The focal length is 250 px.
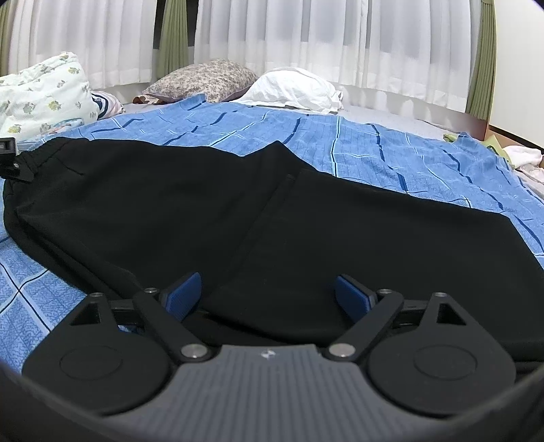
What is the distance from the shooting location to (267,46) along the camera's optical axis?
57.98 inches

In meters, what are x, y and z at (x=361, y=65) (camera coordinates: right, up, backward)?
(0.590, 0.963, -1.358)

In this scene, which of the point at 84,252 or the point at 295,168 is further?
the point at 295,168

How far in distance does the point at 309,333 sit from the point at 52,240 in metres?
0.178

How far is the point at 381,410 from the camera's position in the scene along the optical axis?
0.114ft

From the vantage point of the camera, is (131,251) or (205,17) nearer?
(131,251)

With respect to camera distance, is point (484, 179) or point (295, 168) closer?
point (295, 168)

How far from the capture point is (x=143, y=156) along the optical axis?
27.5cm

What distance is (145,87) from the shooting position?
155.8cm

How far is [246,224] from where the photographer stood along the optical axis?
0.203 meters

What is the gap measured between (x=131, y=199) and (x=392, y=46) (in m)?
1.747

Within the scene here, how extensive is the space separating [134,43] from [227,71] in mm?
792

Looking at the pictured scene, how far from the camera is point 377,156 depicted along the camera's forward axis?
0.448 metres

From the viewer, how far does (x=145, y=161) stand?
0.271 m

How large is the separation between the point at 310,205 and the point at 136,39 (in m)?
1.839

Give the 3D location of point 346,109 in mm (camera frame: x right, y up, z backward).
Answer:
(407, 557, -1234)

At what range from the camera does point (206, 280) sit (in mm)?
141

